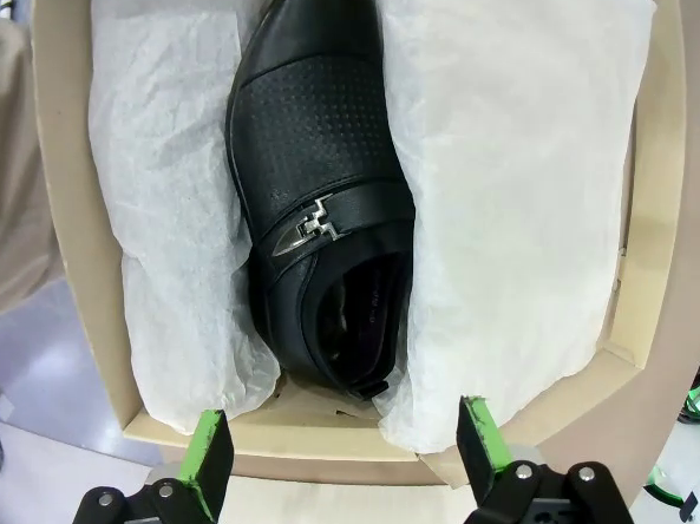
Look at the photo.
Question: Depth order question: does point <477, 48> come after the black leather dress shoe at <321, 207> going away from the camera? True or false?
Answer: false

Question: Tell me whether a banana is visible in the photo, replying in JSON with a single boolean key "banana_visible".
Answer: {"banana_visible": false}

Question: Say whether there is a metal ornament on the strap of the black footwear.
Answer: Yes, there is a silver-coloured metal ornament on the strap.

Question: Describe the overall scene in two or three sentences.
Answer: An open cardboard box holds a black shoe with a silver-coloured metal ornament on its strap, lying between two bundles wrapped in white paper. Two black gripper fingers with green tips reach in from the bottom of the view. Part of a pale floor and some beige material can be seen outside the box.

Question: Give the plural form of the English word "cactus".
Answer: The plural of "cactus" is "cacti" or "cactuses".

